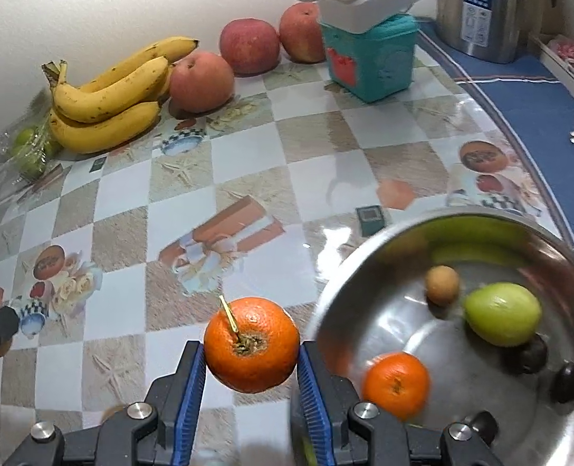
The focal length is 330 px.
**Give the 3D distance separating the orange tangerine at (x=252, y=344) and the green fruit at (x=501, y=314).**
They're about 15.2 centimetres apart.

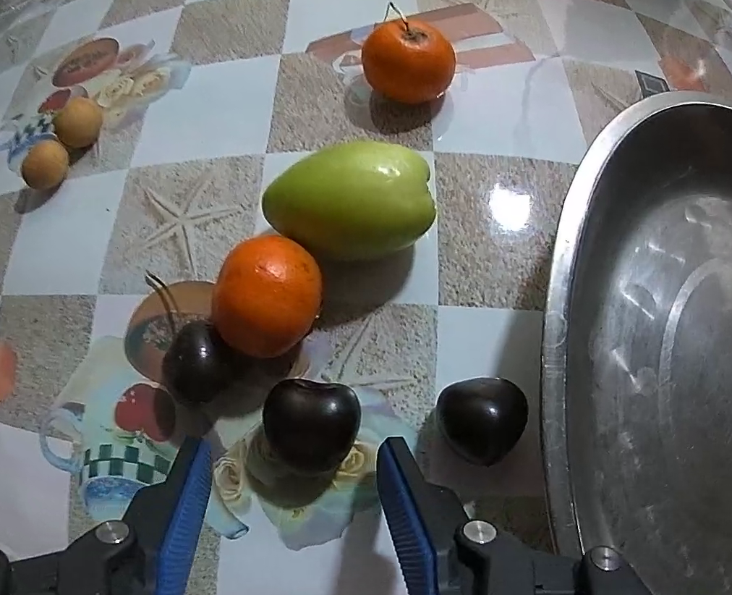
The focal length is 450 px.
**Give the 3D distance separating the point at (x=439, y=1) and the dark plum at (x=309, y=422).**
They're about 21.3 centimetres apart.

